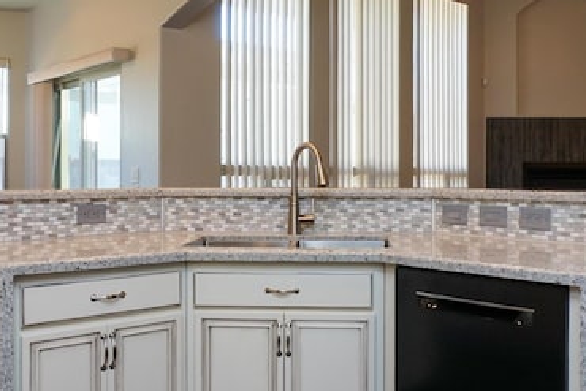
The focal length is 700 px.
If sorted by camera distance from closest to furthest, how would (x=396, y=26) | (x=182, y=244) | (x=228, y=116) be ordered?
1. (x=182, y=244)
2. (x=228, y=116)
3. (x=396, y=26)

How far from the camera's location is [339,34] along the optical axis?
5256mm

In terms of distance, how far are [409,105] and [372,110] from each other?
1.39ft

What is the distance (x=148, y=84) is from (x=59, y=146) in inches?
84.3

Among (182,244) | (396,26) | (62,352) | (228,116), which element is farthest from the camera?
(396,26)

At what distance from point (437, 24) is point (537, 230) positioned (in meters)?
4.00

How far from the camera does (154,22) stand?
15.0 feet

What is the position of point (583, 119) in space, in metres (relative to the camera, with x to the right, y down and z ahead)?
(2.74, -0.72, 6.55)

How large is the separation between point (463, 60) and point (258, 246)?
4.23m

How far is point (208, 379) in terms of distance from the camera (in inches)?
93.6

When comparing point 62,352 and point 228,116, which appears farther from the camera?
point 228,116

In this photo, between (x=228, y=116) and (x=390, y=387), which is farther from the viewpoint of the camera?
(x=228, y=116)

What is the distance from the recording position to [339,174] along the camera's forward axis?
5.34 meters

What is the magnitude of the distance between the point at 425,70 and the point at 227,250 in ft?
13.4

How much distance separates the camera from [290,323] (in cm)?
234

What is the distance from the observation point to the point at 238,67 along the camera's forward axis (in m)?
4.77

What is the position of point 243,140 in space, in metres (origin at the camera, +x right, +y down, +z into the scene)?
(-0.34, -0.38, 4.82)

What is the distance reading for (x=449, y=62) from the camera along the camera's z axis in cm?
621

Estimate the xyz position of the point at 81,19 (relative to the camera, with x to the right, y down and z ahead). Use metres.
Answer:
(-1.71, -1.43, 5.67)

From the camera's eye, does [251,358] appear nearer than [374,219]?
Yes

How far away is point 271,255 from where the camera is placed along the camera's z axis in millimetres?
2316

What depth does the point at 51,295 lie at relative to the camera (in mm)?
2065

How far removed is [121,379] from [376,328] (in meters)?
0.83
